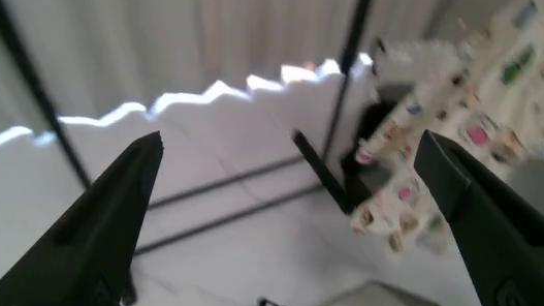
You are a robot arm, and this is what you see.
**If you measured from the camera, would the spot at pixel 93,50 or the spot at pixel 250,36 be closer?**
The spot at pixel 93,50, it seems.

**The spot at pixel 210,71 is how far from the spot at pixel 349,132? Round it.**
My estimate is 2 ft.

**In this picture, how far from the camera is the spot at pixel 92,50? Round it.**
Roughly 4 ft.

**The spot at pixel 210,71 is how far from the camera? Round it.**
5 ft or so.

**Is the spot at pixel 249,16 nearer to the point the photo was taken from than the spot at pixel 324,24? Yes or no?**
yes

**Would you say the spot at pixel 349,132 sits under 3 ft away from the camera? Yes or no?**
no

